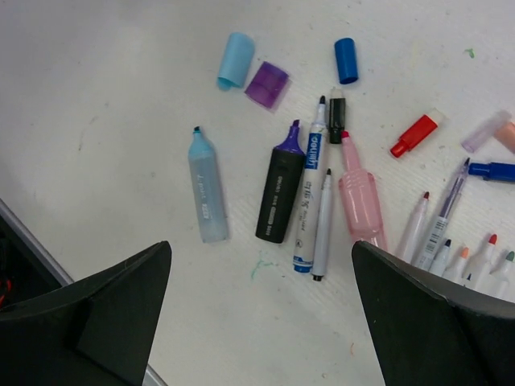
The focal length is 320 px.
left or right of the jaws: the pink highlighter at (358,190) Answer: Looks like right.
How much does the wrist need to advance for the fingertips to be even with the purple cap at (267,84)? A rough figure will do. Answer: The purple cap at (267,84): 6 inches.
Robot self-check: advance 1 inch in gripper direction; still short of the light blue highlighter at (213,228)? Reply YES or NO. Answer: YES
Would you need to slide right to line up with the purple highlighter at (286,160)? Reply YES or NO. Answer: YES
Given the gripper's current pointing direction, how far ahead of the fingertips is the purple highlighter at (286,160)? A rough figure will do. Answer: 4 inches from the fingertips.
For the next grasp on the white marker at (319,271), shift left or shift right? Answer: My answer: right.
